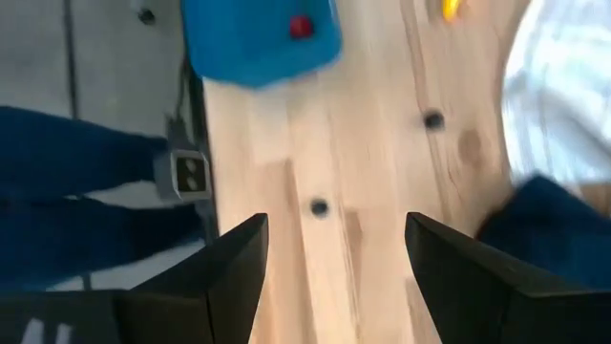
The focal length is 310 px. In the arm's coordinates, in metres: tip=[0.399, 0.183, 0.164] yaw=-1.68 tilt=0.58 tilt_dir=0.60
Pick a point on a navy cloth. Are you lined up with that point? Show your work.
Navy cloth: at (548, 229)
Spot straight below the gripper: (400, 206)
Offset right in the image ≈ 0.095 m
Offset up in the image ≈ -0.012 m
Image right, in the arm's axes = (cos(yaw), sin(yaw)) = (cos(-1.68), sin(-1.68)) = (-0.109, -0.994)
Image up, in the arm's axes = (-sin(yaw), cos(yaw)) = (0.994, -0.109)
Move = offset right · image right + offset up · image up = 0.095 · (-0.109, -0.994) + (-0.012) · (0.994, -0.109) = (-0.022, -0.093) m
New position = tip + move = (0.399, 0.183) + (-0.022, -0.093) = (0.377, 0.090) m
Distance to move = √((-0.022)² + (-0.093)²) = 0.096 m
Lined up (within 0.02 m)? 0.096 ≥ 0.02, so no
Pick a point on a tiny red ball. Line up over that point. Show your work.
Tiny red ball: at (302, 27)
Spot straight below the gripper: (400, 206)
Offset right in the image ≈ -0.082 m
Offset up in the image ≈ 0.162 m
Image right, in the arm's axes = (cos(yaw), sin(yaw)) = (cos(-1.68), sin(-1.68)) = (-0.109, -0.994)
Image up, in the arm's axes = (-sin(yaw), cos(yaw)) = (0.994, -0.109)
Move = offset right · image right + offset up · image up = -0.082 · (-0.109, -0.994) + 0.162 · (0.994, -0.109) = (0.170, 0.064) m
New position = tip + move = (0.399, 0.183) + (0.170, 0.064) = (0.569, 0.247) m
Distance to move = √(0.170² + 0.064²) = 0.182 m
Lined up already (within 0.02 m)? 0.182 ≥ 0.02, so no
